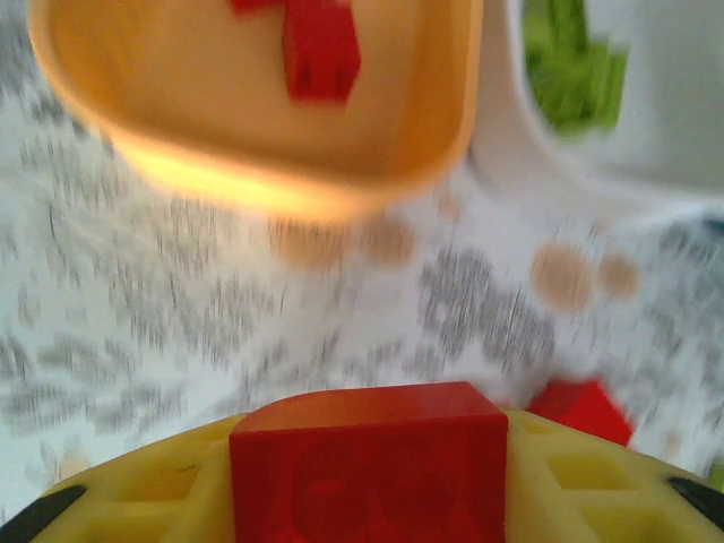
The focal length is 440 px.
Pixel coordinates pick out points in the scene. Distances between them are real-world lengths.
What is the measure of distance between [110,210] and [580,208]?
0.238m

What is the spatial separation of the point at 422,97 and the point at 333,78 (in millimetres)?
48

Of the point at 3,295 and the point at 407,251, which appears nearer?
the point at 3,295

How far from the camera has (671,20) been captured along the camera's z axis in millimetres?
299

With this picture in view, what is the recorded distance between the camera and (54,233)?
7.47 inches

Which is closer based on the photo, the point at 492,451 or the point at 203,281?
the point at 492,451

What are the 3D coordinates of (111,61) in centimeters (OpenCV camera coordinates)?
(-11.0, -9.1, 18.9)

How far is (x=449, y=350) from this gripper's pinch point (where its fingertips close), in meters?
0.138

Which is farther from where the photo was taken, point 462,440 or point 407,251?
point 407,251

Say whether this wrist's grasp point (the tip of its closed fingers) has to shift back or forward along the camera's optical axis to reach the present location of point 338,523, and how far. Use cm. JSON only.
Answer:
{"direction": "back", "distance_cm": 2.2}

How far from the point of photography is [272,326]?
20.5 centimetres

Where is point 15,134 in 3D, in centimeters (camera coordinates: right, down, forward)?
(-15.7, -6.2, 19.5)

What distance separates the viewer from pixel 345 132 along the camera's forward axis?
0.236 meters

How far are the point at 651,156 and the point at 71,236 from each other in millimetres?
339

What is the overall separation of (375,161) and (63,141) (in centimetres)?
14.8

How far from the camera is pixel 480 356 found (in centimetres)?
22.9

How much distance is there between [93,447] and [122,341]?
43mm

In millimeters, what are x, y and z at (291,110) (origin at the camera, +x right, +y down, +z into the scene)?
(-39, -85, 232)

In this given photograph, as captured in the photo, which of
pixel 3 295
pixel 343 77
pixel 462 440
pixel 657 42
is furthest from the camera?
pixel 657 42

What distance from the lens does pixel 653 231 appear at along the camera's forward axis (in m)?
0.283

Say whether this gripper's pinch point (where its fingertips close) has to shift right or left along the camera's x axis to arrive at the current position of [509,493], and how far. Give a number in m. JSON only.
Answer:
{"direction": "right", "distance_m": 0.022}

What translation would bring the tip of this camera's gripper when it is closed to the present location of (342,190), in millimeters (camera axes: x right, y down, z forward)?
(-10, -64, 64)

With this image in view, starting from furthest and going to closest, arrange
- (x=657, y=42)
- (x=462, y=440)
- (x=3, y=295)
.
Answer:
(x=657, y=42)
(x=3, y=295)
(x=462, y=440)

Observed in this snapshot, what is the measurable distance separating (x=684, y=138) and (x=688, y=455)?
192 mm

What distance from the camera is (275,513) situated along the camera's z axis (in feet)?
0.232

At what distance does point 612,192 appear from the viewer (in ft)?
0.651

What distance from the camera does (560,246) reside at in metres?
0.260
